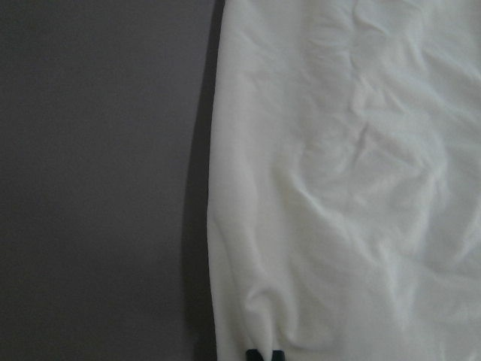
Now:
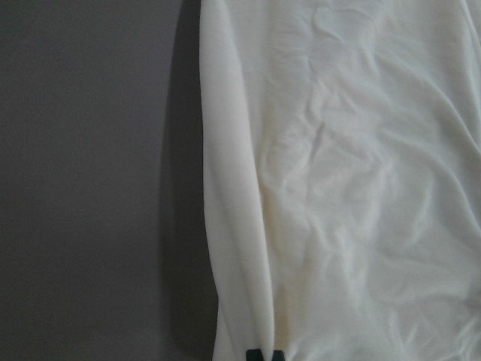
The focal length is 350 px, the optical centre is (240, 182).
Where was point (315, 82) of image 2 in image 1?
[356, 79]
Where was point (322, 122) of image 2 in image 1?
[366, 123]
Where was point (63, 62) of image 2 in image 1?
[87, 59]
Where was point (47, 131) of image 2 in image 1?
[70, 133]
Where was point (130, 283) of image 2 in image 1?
[156, 298]
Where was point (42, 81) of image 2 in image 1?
[65, 79]
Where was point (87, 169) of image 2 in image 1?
[111, 174]
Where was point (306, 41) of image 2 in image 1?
[346, 35]
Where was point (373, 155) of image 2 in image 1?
[421, 159]
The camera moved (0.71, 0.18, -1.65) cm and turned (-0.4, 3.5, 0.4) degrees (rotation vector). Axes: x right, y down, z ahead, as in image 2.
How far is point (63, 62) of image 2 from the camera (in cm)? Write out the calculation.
Same point in image 1: (87, 59)
Lens distortion: small
With the camera's turn undone = (87, 59) rotated by (0.4, -3.5, -0.4) degrees = (59, 54)
Shift in y = 54 − 62 = -8 px, too small to triangulate
Depth ≈ 17.8 cm
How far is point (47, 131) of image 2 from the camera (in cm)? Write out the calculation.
Same point in image 1: (70, 133)
Lens distortion: small
With the camera's turn undone = (70, 133) rotated by (0.4, -3.5, -0.4) degrees = (42, 130)
Shift in x = 42 − 47 = -5 px, too small to triangulate
Depth ≈ 17.2 cm
